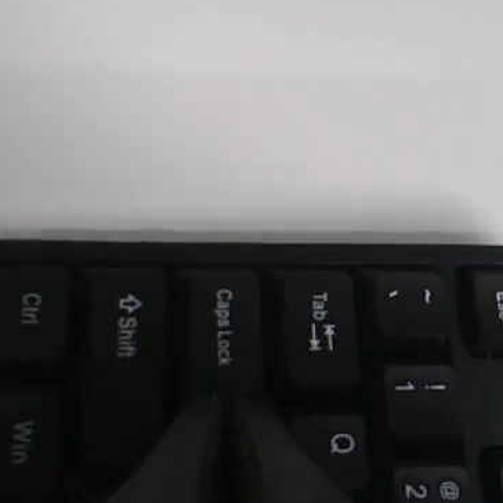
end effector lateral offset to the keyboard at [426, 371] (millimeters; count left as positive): -40
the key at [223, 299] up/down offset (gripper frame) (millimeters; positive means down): -24
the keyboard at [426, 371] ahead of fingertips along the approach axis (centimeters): 1.8
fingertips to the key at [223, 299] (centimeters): 3.4
